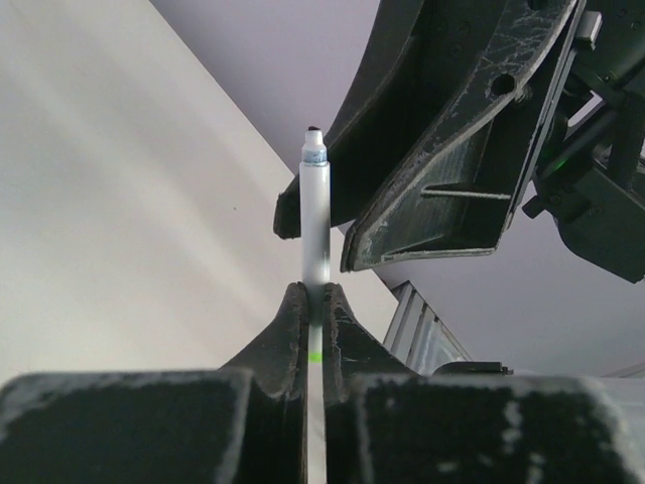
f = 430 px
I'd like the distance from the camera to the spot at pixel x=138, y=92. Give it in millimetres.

483 millimetres

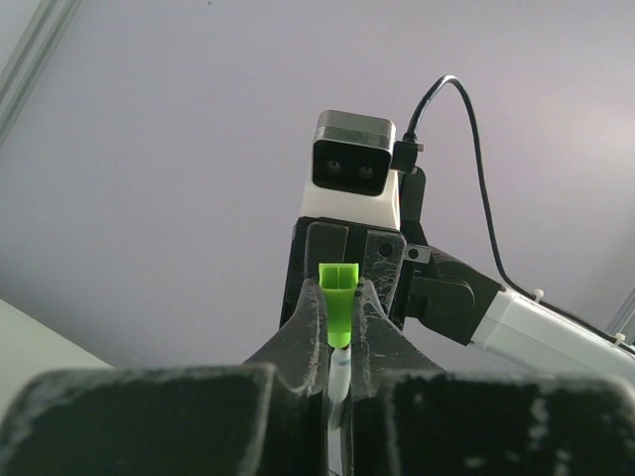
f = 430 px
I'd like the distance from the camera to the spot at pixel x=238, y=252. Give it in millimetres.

708 millimetres

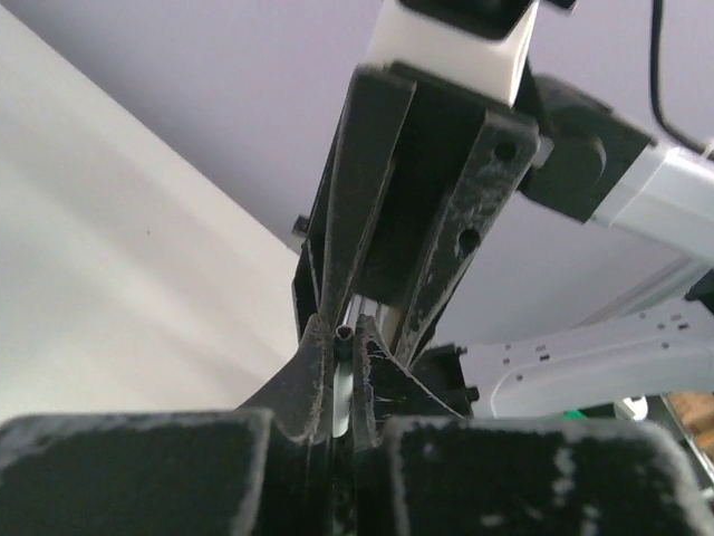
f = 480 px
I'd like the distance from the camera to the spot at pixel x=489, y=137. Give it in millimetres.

162 millimetres

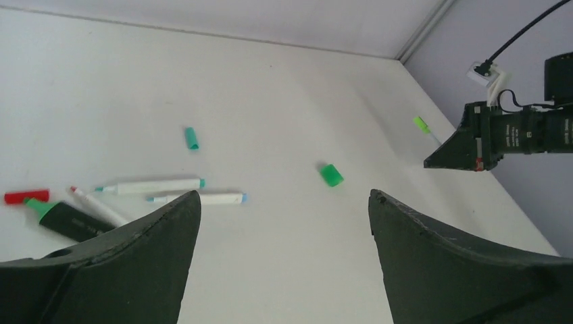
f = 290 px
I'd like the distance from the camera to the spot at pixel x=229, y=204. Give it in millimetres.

353 millimetres

